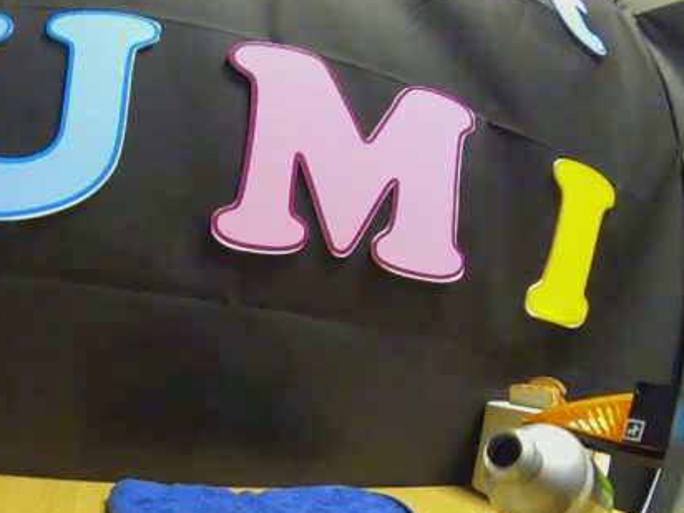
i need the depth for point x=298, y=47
about 70.1 cm
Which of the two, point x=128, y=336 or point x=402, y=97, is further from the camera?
point x=402, y=97
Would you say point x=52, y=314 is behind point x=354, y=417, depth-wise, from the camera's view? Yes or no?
no
